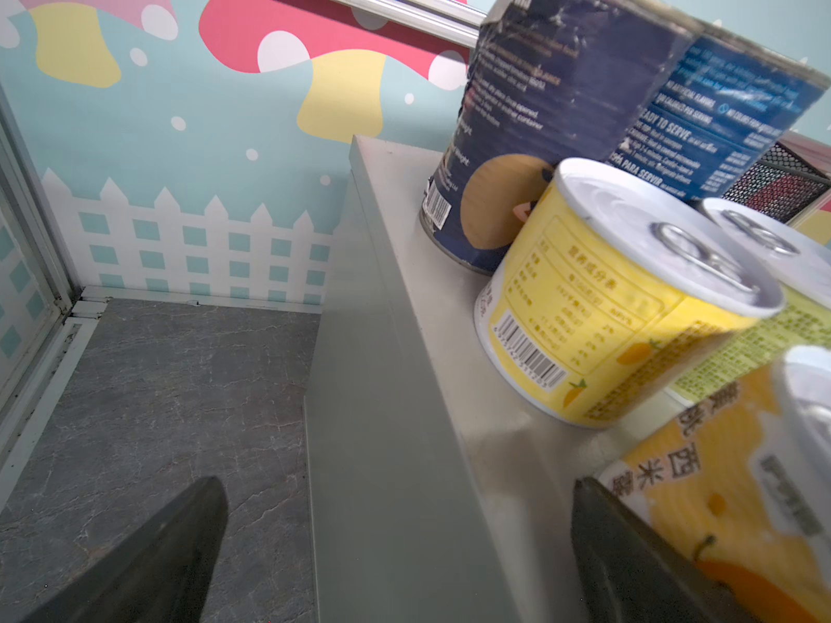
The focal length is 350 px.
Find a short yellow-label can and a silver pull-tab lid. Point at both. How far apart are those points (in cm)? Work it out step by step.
Short yellow-label can: pixel (624, 286), depth ≈ 9.2 cm
Silver pull-tab lid: pixel (675, 239), depth ≈ 11.5 cm
Offset in the image plane ≈ 3.6 cm
Depth offset = 11.5 - 9.2 = 2.3 cm
Distance = sqrt(offset in the image plane^2 + depth offset^2) = sqrt(3.6^2 + 2.3^2) = 4.3 cm
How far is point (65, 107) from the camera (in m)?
0.379
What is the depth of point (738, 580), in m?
0.064
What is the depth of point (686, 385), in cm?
15.2
